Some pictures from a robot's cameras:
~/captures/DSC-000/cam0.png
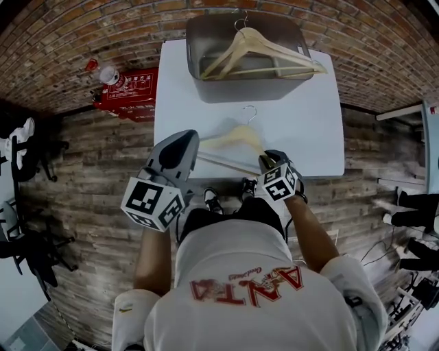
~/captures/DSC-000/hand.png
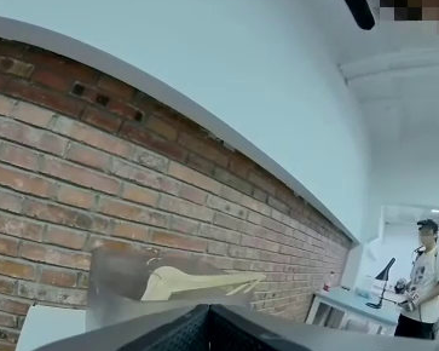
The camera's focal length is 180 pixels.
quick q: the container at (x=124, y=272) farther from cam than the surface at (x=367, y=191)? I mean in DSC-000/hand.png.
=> Nope.
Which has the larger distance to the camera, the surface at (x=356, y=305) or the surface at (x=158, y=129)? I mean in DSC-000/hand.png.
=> surface at (x=356, y=305)
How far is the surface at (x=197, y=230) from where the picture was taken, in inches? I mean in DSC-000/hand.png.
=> 25.9
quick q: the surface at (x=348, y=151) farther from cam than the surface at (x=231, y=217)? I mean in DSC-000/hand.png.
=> Yep.
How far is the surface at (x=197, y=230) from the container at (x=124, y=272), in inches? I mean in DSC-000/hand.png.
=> 11.9
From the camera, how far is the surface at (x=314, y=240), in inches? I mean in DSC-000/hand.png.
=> 53.1
